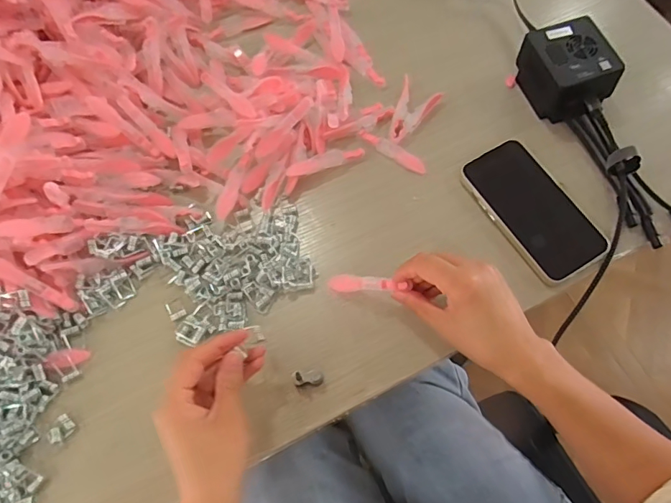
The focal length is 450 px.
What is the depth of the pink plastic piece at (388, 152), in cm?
44.6
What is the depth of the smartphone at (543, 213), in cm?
41.5
